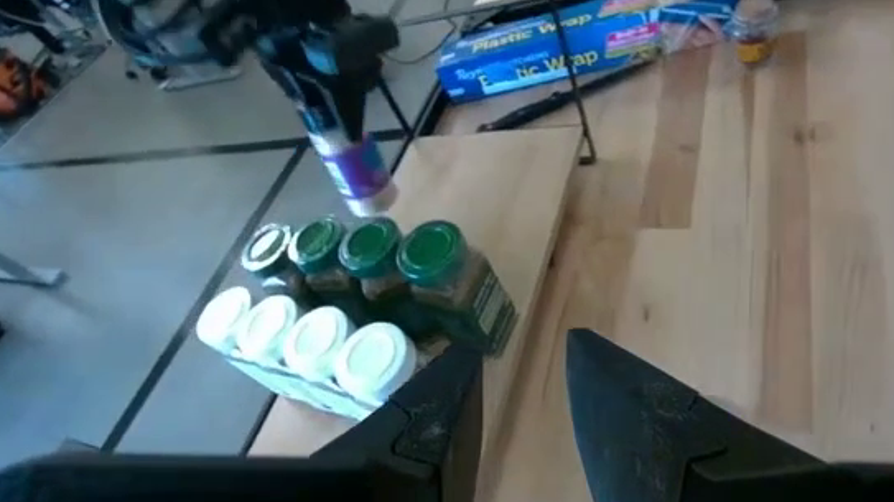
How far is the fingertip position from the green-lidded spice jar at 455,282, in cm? 22.1 centimeters
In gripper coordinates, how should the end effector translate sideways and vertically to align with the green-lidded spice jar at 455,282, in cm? Left 2.1 centimeters, down 7.0 centimeters
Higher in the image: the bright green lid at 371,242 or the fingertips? The bright green lid at 371,242
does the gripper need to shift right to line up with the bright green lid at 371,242 No
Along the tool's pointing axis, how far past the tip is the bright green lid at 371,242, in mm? 238 millimeters
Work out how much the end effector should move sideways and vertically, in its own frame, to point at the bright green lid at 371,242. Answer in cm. Left 7.7 centimeters, down 5.4 centimeters
